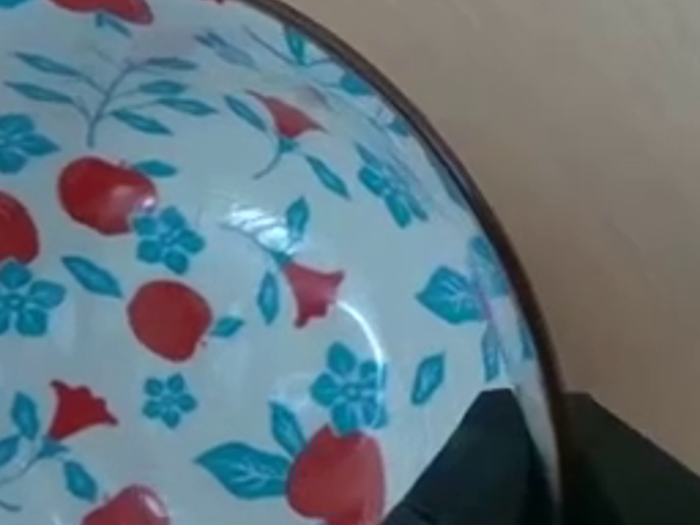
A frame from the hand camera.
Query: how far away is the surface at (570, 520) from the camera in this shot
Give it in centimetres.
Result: 8.8 cm
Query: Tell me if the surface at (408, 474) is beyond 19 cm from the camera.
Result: no
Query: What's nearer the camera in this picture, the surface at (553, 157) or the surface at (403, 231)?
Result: the surface at (403, 231)
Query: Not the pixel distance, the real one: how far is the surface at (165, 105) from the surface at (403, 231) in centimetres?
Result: 3.8 cm
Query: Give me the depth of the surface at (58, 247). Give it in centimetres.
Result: 14.4 cm
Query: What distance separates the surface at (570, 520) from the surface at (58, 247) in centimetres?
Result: 9.2 cm
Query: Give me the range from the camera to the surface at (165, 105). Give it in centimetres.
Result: 12.9 cm
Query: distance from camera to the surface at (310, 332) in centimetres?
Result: 13.7 cm
